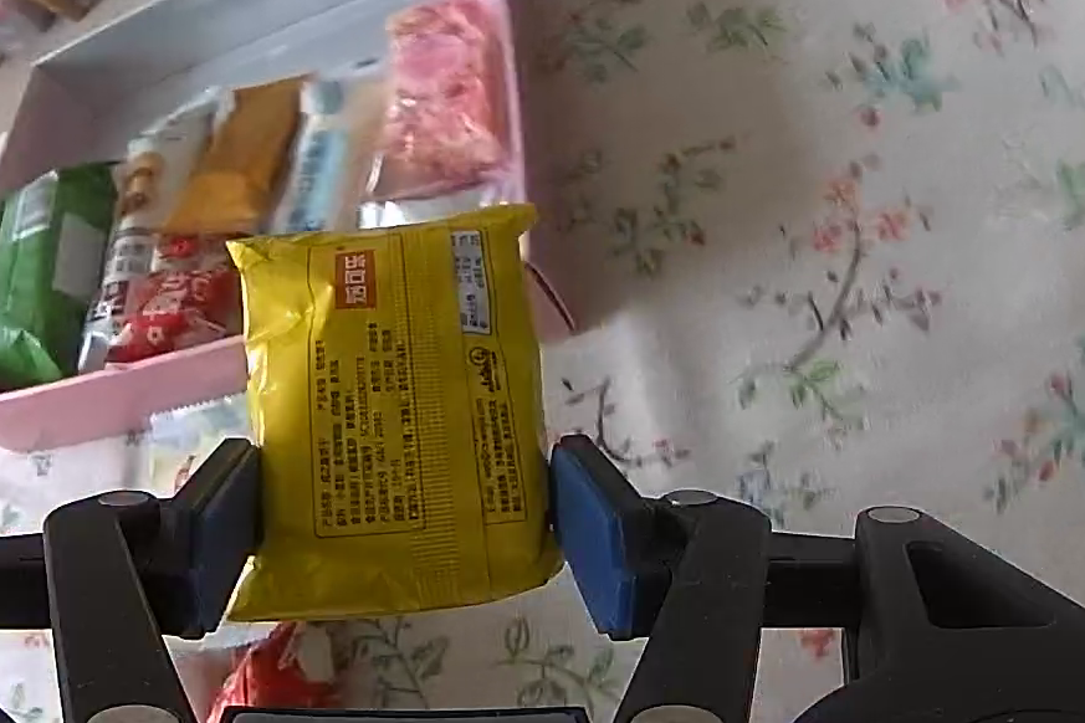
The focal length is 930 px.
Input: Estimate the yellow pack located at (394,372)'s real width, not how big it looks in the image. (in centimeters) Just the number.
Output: 4.0
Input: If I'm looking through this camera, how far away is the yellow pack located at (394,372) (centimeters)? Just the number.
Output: 12.9
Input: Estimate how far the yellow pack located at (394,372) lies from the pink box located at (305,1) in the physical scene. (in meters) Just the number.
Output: 0.308
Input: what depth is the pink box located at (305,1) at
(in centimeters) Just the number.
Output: 40.7
